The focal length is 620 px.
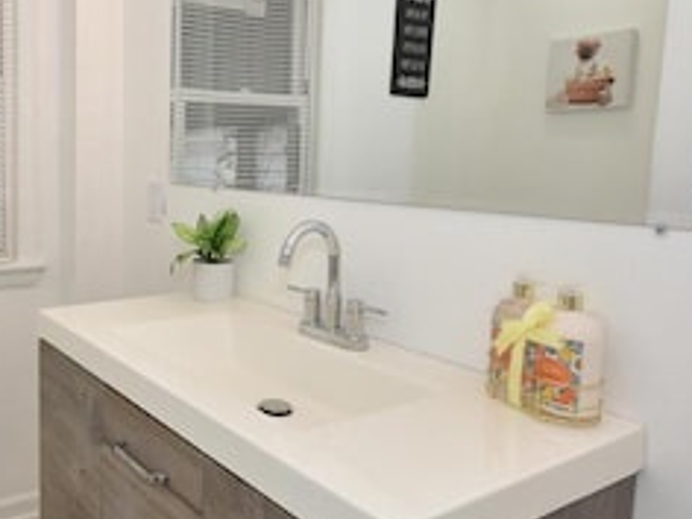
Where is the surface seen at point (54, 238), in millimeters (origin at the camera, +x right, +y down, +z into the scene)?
(-977, -64, 1902)

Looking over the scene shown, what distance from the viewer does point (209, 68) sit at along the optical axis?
1609 millimetres

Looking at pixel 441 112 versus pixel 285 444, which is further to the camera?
pixel 441 112

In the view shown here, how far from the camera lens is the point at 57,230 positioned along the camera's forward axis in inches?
74.9

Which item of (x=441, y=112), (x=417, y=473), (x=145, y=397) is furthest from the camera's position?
(x=441, y=112)

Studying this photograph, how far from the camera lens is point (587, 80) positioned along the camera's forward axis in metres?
1.07

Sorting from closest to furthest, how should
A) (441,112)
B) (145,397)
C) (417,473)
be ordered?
(417,473) → (145,397) → (441,112)

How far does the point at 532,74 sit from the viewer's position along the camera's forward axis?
112cm

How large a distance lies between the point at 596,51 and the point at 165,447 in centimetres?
85

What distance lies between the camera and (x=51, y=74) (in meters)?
1.80

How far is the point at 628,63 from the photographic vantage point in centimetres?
103

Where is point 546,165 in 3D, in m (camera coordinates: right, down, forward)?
(0.27, -0.15, 1.11)

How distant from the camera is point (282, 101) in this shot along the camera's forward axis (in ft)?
4.93

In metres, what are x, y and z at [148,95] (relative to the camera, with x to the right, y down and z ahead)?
(-0.60, -0.49, 1.75)

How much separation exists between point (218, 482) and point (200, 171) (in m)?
1.00

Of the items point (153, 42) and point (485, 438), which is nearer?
point (485, 438)

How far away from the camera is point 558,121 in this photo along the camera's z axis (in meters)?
1.09

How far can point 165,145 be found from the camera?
1740 mm

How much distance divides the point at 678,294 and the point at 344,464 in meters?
0.50

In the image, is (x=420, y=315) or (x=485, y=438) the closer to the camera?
(x=485, y=438)

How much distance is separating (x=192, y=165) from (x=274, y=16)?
0.46 metres

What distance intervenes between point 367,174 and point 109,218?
3.18 ft

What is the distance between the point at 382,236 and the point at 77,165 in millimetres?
1037
